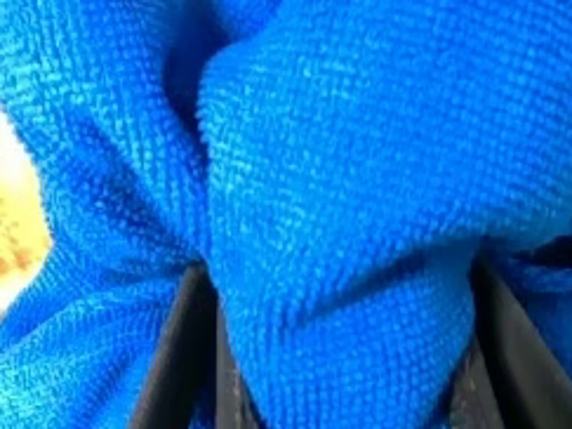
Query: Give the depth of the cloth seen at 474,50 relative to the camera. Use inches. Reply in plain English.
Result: Maybe 3.0 inches.
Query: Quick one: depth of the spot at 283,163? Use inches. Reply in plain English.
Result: I'd estimate 3.2 inches.
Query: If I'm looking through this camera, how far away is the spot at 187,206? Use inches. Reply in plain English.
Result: Roughly 3.6 inches from the viewpoint.
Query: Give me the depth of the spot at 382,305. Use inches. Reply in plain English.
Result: That's 3.3 inches.
